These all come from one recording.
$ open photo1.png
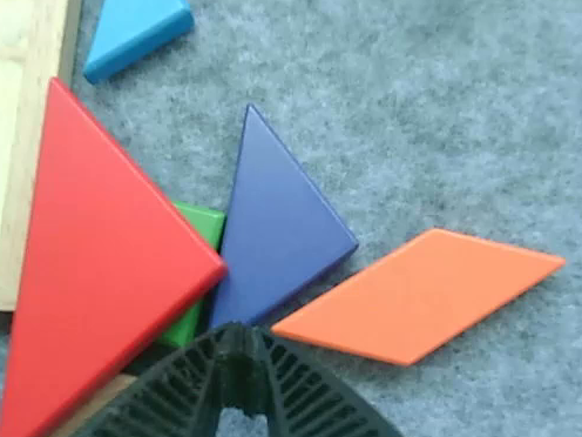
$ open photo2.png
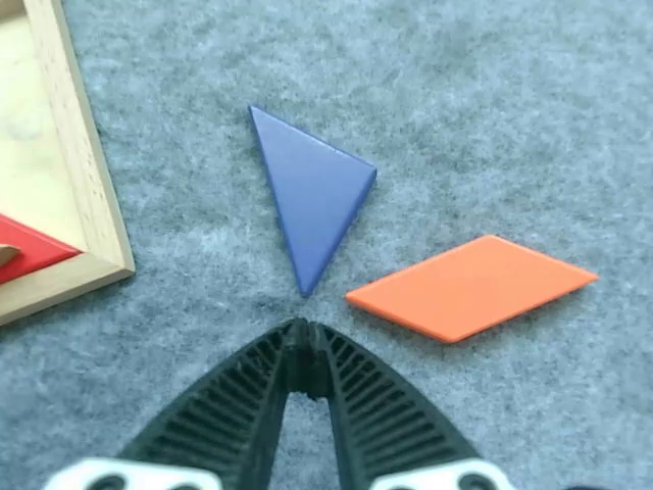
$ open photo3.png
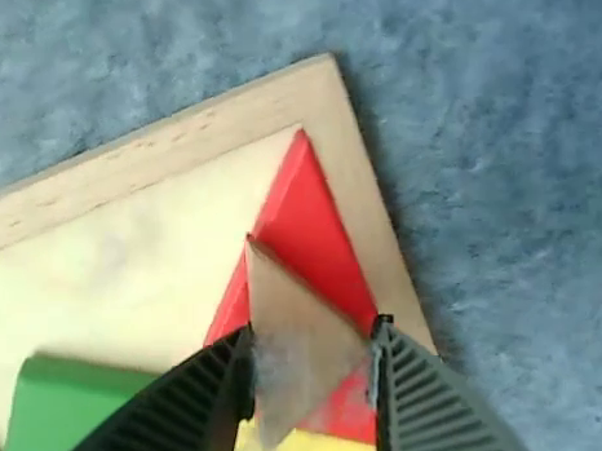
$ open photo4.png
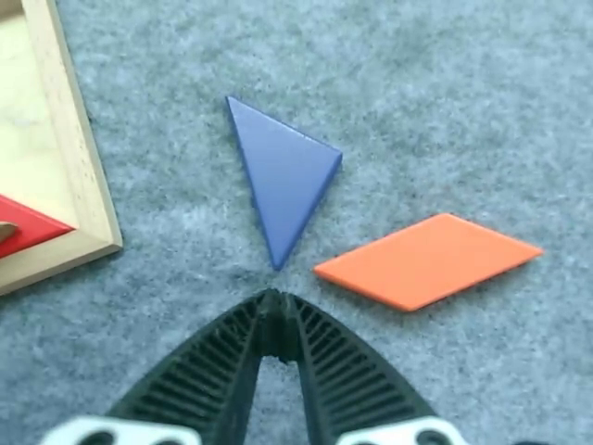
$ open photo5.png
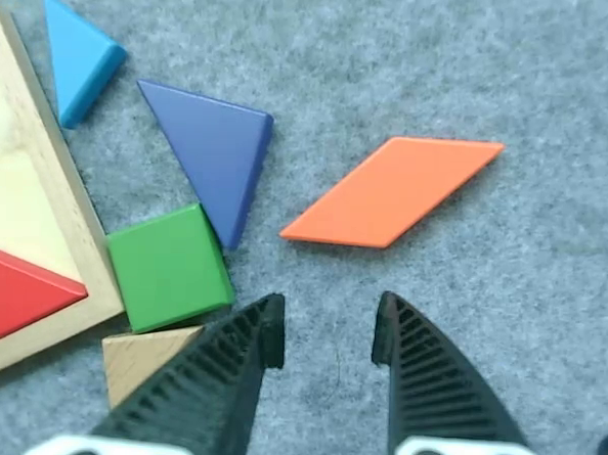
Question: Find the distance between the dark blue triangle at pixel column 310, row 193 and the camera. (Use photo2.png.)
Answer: 14.3 centimeters

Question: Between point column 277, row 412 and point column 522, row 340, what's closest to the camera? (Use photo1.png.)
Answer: point column 277, row 412

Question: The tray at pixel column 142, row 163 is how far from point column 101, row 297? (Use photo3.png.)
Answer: 3.8 centimeters

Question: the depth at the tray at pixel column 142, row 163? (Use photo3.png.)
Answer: 12.2 centimeters

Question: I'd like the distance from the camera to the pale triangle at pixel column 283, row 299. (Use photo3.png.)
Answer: 12.6 centimeters

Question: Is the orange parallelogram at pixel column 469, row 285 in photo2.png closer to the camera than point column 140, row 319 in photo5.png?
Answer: yep

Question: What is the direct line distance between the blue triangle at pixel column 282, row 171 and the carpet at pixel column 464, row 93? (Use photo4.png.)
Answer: 8.0 centimeters

